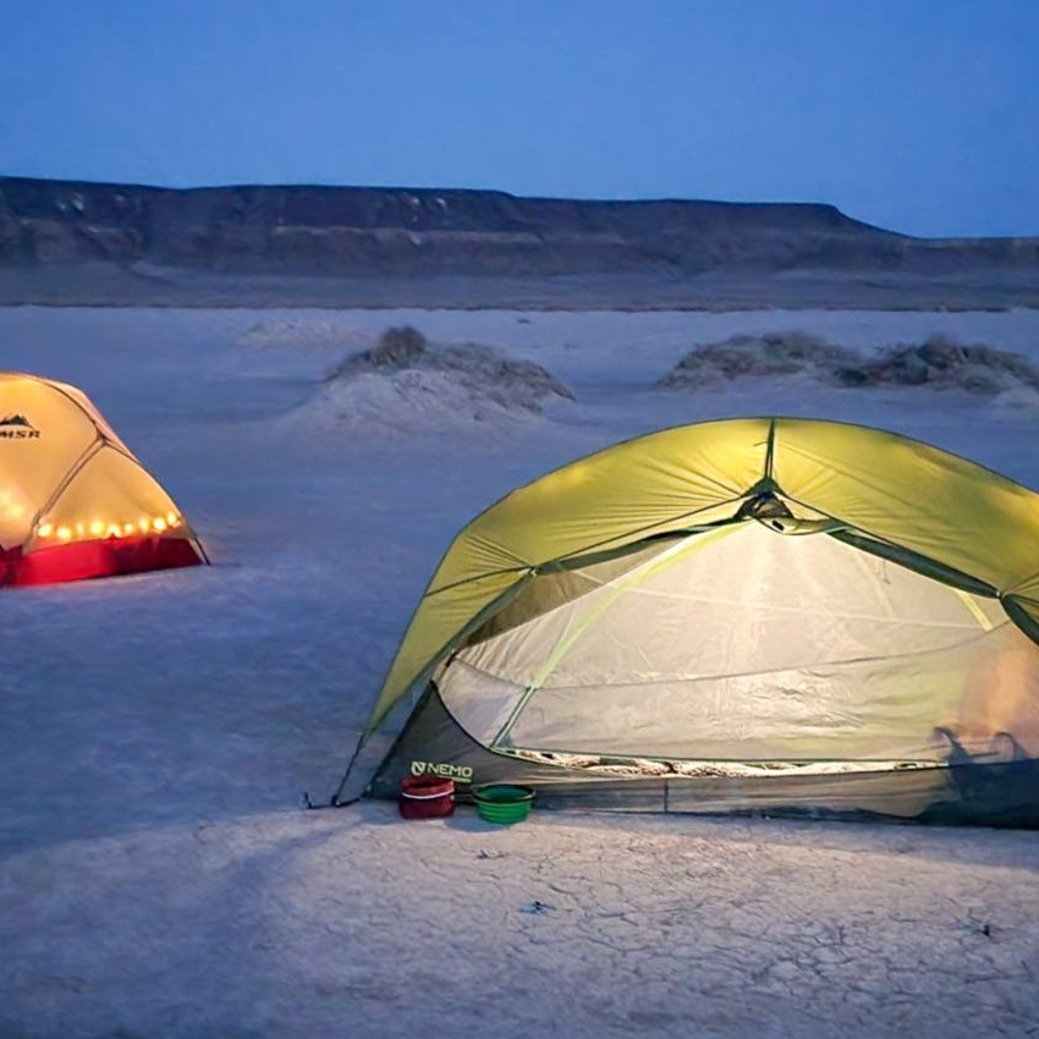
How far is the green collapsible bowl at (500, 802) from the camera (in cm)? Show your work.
Endpoints: (474, 801), (533, 801)
Physical span: about 23.5 cm
Span in pixels = 533 - 474 = 59 px
Focal length: about 1630 px
Distance = focal length * physical span / span in pixels = 1630 * 23.5 / 59 = 649.2 cm
